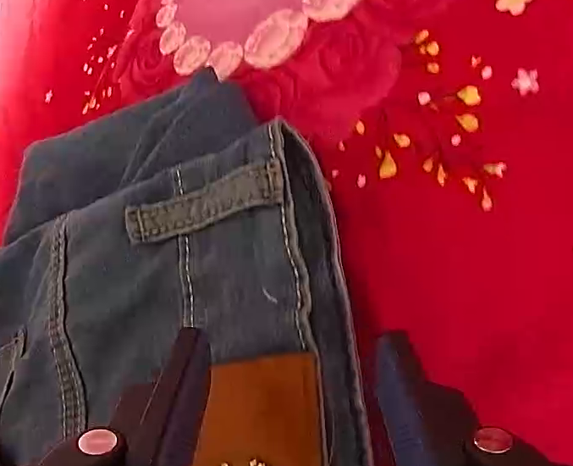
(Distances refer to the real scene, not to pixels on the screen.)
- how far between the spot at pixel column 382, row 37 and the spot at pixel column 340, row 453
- Roughly 129 millimeters
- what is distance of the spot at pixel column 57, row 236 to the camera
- Roughly 185 millimeters
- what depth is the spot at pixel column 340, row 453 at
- Roughly 126 millimeters
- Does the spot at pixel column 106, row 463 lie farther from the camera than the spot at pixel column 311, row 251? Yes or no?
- No
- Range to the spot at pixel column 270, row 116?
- Roughly 185 millimeters
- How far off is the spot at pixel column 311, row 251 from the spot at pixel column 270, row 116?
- Roughly 64 millimeters
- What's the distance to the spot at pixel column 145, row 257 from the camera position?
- Roughly 164 millimeters
